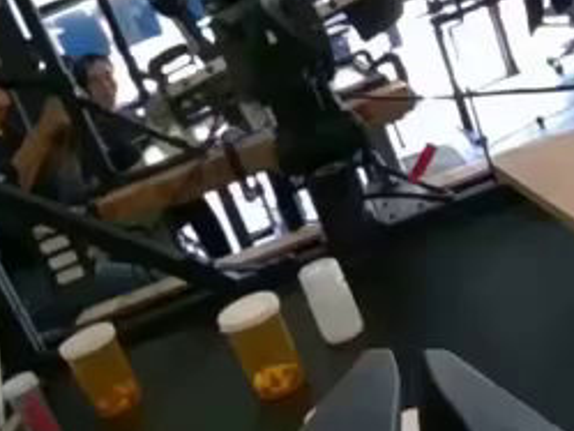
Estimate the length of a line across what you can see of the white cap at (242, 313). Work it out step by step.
Physical size ≈ 4.7 cm
Edge pixels: (219, 326), (276, 297)
Size in the image = √((276 − 219)² + (326 − 297)²) = 64 px
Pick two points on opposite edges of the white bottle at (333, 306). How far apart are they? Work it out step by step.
Physical size ≈ 6.8 cm
Edge pixels: (314, 261), (347, 340)
Size in the image = √((347 − 314)² + (340 − 261)²) = 86 px
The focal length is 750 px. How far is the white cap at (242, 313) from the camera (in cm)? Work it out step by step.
Distance from the camera = focal length × physical size ÷ size in the image = 750 × 4.7 ÷ 64 = 55.1 cm
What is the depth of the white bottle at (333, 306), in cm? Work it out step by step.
Distance from the camera = focal length × physical size ÷ size in the image = 750 × 6.8 ÷ 86 = 59.3 cm
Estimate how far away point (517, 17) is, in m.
3.401
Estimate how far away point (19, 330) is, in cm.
74.0
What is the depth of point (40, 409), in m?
0.618
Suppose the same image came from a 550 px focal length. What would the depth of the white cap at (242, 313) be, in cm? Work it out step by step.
Distance from the camera = focal length × physical size ÷ size in the image = 550 × 4.7 ÷ 64 = 40.4 cm
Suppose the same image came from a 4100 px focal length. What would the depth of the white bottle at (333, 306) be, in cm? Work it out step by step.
Distance from the camera = focal length × physical size ÷ size in the image = 4100 × 6.8 ÷ 86 = 324.2 cm
